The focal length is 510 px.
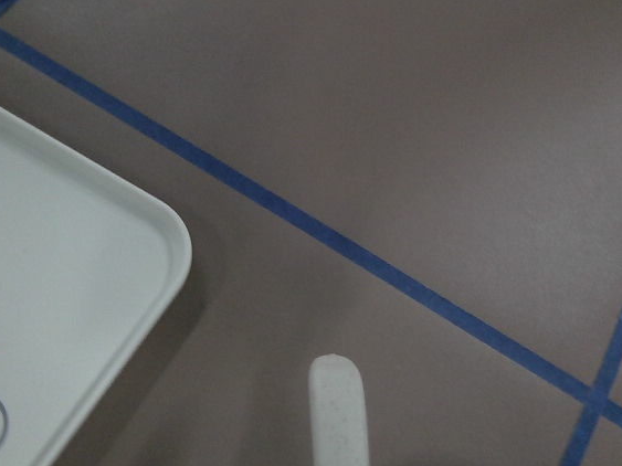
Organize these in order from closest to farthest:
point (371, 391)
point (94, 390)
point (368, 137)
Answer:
point (94, 390), point (371, 391), point (368, 137)

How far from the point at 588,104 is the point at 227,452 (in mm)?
294

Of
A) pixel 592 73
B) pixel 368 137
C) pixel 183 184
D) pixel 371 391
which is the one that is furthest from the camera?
pixel 592 73

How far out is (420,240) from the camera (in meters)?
0.28

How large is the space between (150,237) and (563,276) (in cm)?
22.4

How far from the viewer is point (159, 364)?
24.5 cm

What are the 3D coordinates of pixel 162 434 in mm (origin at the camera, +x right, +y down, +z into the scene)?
(-69, 93, 236)

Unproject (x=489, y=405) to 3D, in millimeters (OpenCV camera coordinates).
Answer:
(90, 87, 258)

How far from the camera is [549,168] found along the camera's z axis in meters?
0.31

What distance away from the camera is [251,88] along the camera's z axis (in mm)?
300

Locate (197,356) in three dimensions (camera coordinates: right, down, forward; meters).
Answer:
(-0.055, 0.060, 0.249)

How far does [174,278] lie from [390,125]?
0.498ft

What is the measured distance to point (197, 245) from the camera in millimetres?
266

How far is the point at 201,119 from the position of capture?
0.952 ft

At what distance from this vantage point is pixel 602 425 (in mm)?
261

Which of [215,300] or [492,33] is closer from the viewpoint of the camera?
[215,300]

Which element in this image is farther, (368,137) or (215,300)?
(368,137)

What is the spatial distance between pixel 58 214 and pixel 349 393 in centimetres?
18.4

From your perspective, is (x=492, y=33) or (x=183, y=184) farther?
(x=492, y=33)

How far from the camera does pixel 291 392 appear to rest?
24.8 cm

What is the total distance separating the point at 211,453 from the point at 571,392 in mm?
184

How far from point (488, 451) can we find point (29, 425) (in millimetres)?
216

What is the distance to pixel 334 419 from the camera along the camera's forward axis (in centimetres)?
15.4
